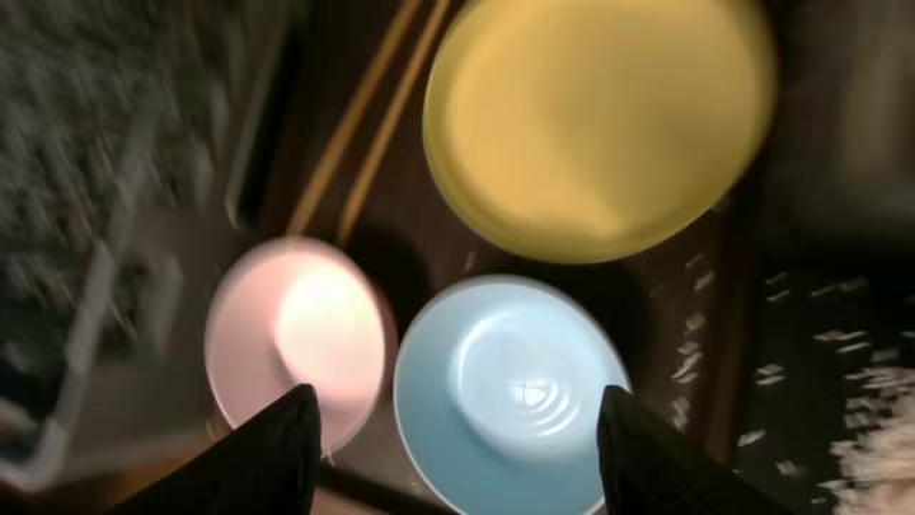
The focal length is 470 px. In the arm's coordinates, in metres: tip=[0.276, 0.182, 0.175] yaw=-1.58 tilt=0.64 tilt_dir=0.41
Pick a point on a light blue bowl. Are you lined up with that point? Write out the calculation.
Light blue bowl: pixel (509, 364)
Going straight down, the gripper lands at: (547, 361)
Offset right in the image: about -0.022 m
Offset up in the image: about -0.002 m
Image right, in the arm's axes = (cos(yaw), sin(yaw)) = (cos(-1.58), sin(-1.58)) = (-0.009, -1.000)
Image up, in the arm's axes = (-sin(yaw), cos(yaw)) = (1.000, -0.009)
Move = offset right * image right + offset up * image up = -0.022 * (-0.009, -1.000) + (-0.002) * (1.000, -0.009) = (-0.002, 0.022) m
Goal = tip + move = (0.276, 0.182) + (-0.002, 0.022) = (0.274, 0.204) m
Length of the move = sqrt((-0.002)^2 + 0.022^2) = 0.022 m
Lined up (within 0.02 m)? 0.022 >= 0.02, so no
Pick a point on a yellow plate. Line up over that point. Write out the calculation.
Yellow plate: pixel (598, 109)
Going straight down, the gripper lands at: (547, 361)
Offset right in the image: about 0.034 m
Offset up in the image: about 0.149 m
Image right, in the arm's axes = (cos(yaw), sin(yaw)) = (cos(-1.58), sin(-1.58)) = (-0.009, -1.000)
Image up, in the arm's axes = (-sin(yaw), cos(yaw)) = (1.000, -0.009)
Move = offset right * image right + offset up * image up = 0.034 * (-0.009, -1.000) + 0.149 * (1.000, -0.009) = (0.149, -0.035) m
Goal = tip + move = (0.276, 0.182) + (0.149, -0.035) = (0.425, 0.147) m
Length of the move = sqrt(0.149^2 + (-0.035)^2) = 0.153 m
Already lined up (within 0.02 m)? 0.153 >= 0.02, so no
